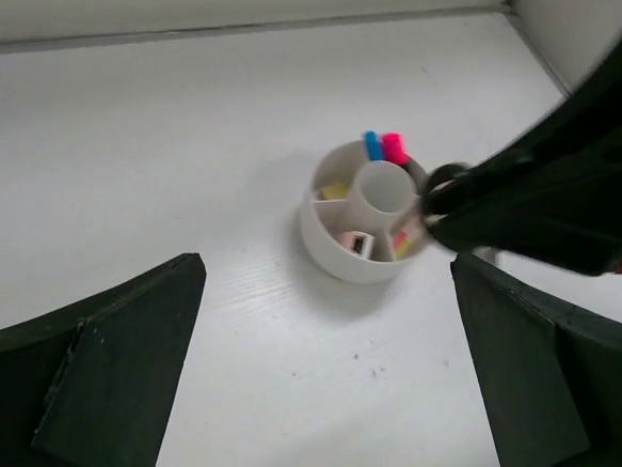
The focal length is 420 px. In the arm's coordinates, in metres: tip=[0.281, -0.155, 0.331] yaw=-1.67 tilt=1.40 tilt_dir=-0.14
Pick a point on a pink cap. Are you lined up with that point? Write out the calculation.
Pink cap: pixel (392, 141)
Where the gripper would land if it went straight down: (258, 382)
Error right in the image: about 0.114 m
Error up in the image: about 0.237 m
Image right, in the arm's axes = (cos(yaw), sin(yaw)) = (cos(-1.67), sin(-1.67)) = (-0.099, -0.995)
Image up, in the arm's axes = (-sin(yaw), cos(yaw)) = (0.995, -0.099)
Move = error right * image right + error up * image up = 0.114 * (-0.099, -0.995) + 0.237 * (0.995, -0.099) = (0.225, -0.137) m
Goal = tip + move = (0.281, -0.155) + (0.225, -0.137) = (0.506, -0.292) m
Length of the move = sqrt(0.225^2 + (-0.137)^2) = 0.263 m
Lined up (within 0.02 m)? 0.263 >= 0.02, so no
